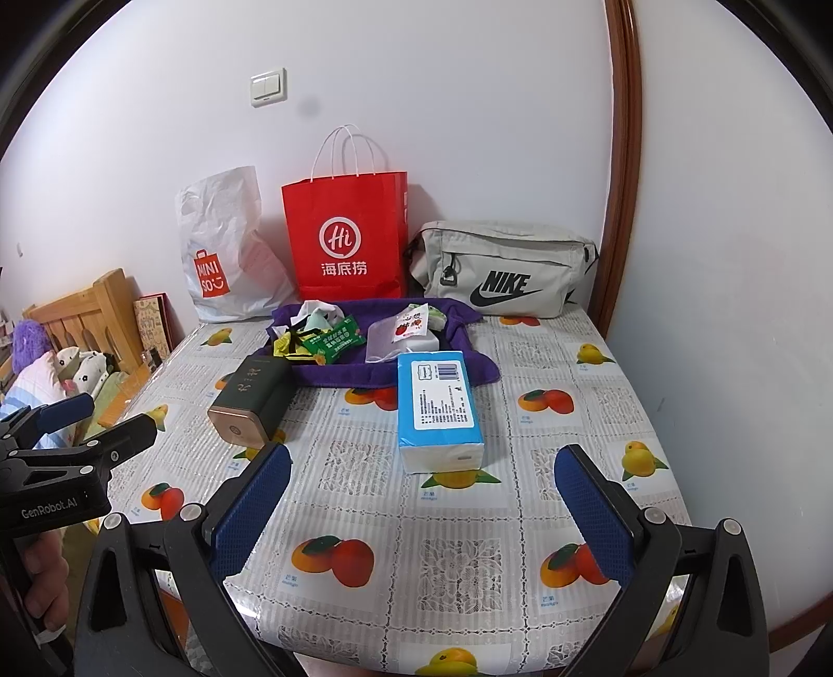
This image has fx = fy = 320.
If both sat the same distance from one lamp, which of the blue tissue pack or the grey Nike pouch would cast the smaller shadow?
The blue tissue pack.
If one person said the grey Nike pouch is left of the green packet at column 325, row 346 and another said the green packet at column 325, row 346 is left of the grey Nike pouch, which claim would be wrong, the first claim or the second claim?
The first claim.
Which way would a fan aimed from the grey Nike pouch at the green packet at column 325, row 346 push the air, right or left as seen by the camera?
Left.
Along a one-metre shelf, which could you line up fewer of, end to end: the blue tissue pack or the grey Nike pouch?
The grey Nike pouch.
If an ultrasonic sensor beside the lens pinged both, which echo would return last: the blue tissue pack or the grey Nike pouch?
The grey Nike pouch.
